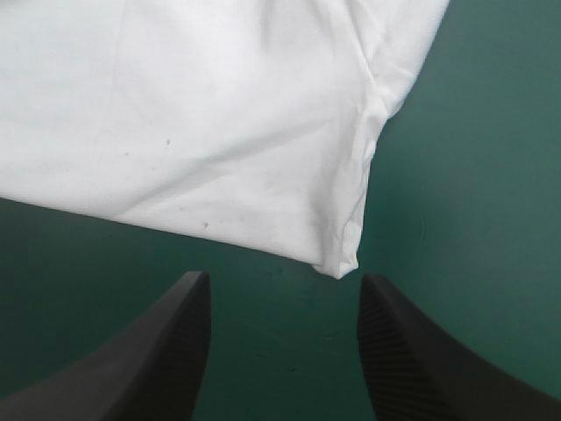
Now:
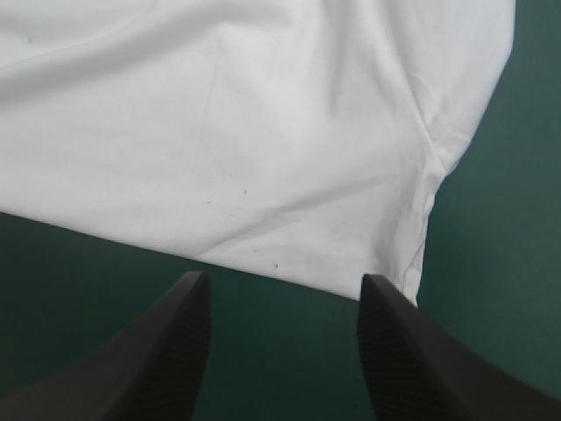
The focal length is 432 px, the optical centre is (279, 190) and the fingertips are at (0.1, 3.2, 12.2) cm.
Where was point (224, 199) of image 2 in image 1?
[144, 150]
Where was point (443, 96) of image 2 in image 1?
[386, 24]
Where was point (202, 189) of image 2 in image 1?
[119, 139]
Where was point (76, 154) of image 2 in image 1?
out of view
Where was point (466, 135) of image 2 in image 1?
[411, 70]
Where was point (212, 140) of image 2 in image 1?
[128, 81]
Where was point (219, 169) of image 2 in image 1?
[137, 115]
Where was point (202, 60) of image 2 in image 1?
out of view
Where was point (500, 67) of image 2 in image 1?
out of view
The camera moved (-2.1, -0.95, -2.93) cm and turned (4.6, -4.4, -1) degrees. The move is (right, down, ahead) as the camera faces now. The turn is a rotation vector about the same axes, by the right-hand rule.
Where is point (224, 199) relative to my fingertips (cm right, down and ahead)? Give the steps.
In image 1: (144, 150)
Lens distortion: small
With the camera's turn undone = (144, 150) rotated by (-4.6, 4.4, 1) degrees = (181, 183)
Disparity in x = 181 - 224 = -43 px
Pixels from centre = 181 - 279 = -98 px
Depth = (focal length * move right - pixels from centre * move ahead) / disparity = (432 * (-2.1) - (-98) * (-2.93)) / (-43) = (-907.2 - 287.14) / (-43) = -1194.34 / (-43) = 27.8 cm
Right of the camera = (x - centre x) * depth / focal length = (224 - 279) * 27.8 / 432 = -3.5 cm
Down from the camera = (y - centre y) * depth / focal length = (199 - 190) * 27.8 / 432 = 0.6 cm
Offset = (right, down, depth) - fingertips = (-3.5, 0.6, 27.8) - (0.1, 3.2, 12.2) = (-3.6, -2.6, 15.6) cm
Between the fingers? no
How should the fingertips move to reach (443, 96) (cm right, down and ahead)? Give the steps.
In image 1: (386, 24)
Lens distortion: small
With the camera's turn undone = (386, 24) rotated by (-4.6, 4.4, 1) degrees = (421, 62)
Disparity in y = 62 - 96 = -34 px
Pixels from centre = 62 - 190 = -128 px
Depth = (focal length * move down - pixels from centre * move ahead) / disparity = (432 * (-0.95) - (-128) * (-2.93)) / (-34) = (-410.4 - 375.04) / (-34) = -785.44 / (-34) = 23.1 cm
Right of the camera = (x - centre x) * depth / focal length = (443 - 279) * 23.1 / 432 = 8.8 cm
Down from the camera = (y - centre y) * depth / focal length = (96 - 190) * 23.1 / 432 = -5.0 cm
Offset = (right, down, depth) - fingertips = (8.8, -5.0, 23.1) - (0.1, 3.2, 12.2) = (8.7, -8.2, 10.9) cm
Between the fingers? no
